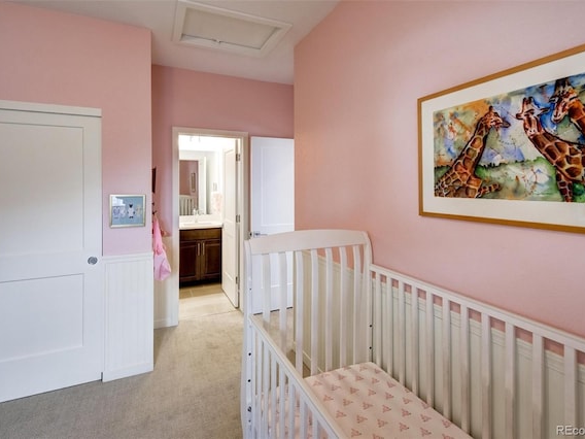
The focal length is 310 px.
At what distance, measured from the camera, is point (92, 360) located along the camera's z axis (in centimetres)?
236

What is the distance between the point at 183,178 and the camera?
5068 mm

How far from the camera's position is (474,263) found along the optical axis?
1309mm

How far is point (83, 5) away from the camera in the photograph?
217cm

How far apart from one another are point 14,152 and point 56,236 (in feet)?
2.04

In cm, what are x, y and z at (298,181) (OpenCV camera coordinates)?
(5, -33, 275)

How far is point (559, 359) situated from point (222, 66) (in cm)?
339

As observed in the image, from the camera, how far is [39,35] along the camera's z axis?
2.19 meters

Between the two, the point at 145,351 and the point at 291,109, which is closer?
the point at 145,351

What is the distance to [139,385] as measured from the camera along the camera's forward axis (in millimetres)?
2307

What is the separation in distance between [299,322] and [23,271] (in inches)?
77.0

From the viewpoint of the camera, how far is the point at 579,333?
0.99 m

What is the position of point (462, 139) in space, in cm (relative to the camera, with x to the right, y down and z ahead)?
(72, -34, 133)

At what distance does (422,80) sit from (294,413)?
1538 millimetres

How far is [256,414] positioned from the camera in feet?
4.66

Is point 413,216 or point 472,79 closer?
point 472,79

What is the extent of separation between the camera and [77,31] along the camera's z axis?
229cm

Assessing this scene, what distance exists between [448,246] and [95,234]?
238 cm

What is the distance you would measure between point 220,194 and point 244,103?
1796 mm

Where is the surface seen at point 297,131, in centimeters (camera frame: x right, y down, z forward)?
(4, -77, 275)

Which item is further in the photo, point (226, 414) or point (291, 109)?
point (291, 109)

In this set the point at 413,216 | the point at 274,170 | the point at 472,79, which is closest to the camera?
the point at 472,79

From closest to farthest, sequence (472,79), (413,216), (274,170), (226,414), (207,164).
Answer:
(472,79) → (413,216) → (226,414) → (274,170) → (207,164)
